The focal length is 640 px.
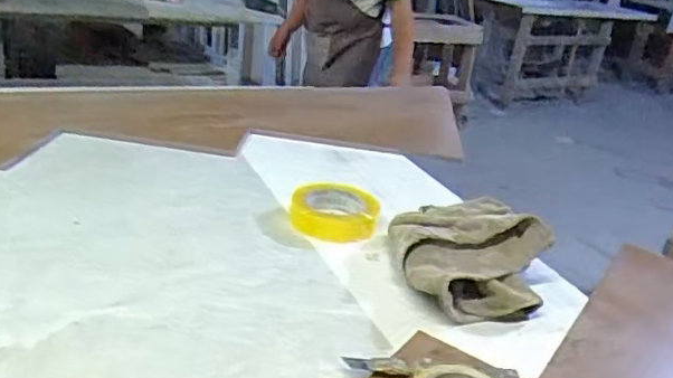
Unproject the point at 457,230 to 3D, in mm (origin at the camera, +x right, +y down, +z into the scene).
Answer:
(146, 51, 775)

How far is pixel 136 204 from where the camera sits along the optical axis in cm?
85.8

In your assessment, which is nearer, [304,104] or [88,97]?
[88,97]

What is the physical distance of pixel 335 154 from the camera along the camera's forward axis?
116.7 cm

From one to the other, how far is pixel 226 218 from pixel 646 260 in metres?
0.574

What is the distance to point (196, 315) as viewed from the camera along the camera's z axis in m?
0.661

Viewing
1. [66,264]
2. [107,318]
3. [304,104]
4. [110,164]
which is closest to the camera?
[107,318]

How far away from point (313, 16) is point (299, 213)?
6.818ft

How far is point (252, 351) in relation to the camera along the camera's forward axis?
2.056 ft

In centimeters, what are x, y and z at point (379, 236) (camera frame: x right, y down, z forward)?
(5.8, 6.4, 86.4)

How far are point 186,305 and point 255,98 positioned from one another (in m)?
0.767

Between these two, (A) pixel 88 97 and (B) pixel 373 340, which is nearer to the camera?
(B) pixel 373 340

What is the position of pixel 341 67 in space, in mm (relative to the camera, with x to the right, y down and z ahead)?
(20, -492, 2601)

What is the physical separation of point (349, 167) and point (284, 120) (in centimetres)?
26.7

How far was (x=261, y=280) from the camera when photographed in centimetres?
73.1

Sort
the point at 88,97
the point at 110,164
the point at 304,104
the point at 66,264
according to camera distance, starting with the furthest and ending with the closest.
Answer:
the point at 304,104 > the point at 88,97 > the point at 110,164 > the point at 66,264

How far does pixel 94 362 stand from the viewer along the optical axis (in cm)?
57.6

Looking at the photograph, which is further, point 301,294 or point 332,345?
point 301,294

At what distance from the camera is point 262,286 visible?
71.9 cm

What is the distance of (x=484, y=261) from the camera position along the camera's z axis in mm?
754

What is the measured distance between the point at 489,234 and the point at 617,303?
173 mm

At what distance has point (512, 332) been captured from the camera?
721 mm

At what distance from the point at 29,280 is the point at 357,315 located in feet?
1.169
